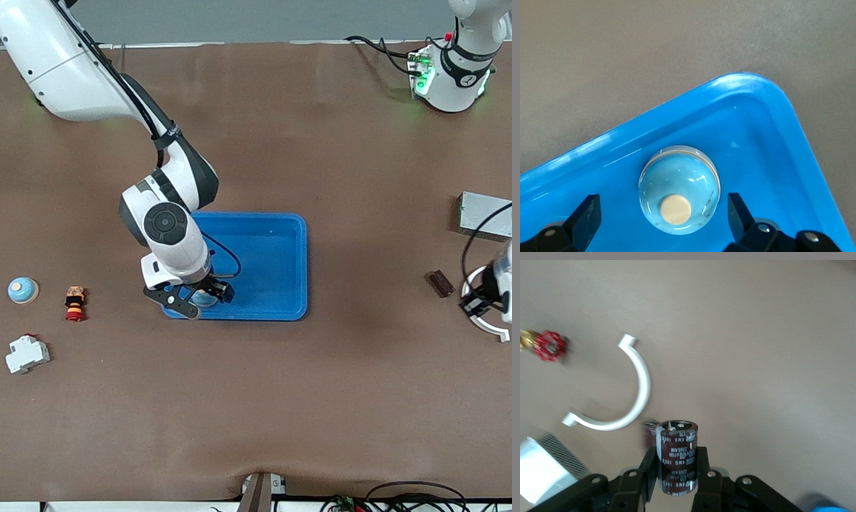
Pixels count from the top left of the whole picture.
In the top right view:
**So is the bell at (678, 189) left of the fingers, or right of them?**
Right.

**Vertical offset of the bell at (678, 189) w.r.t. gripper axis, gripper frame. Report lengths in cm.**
1.5 cm up.

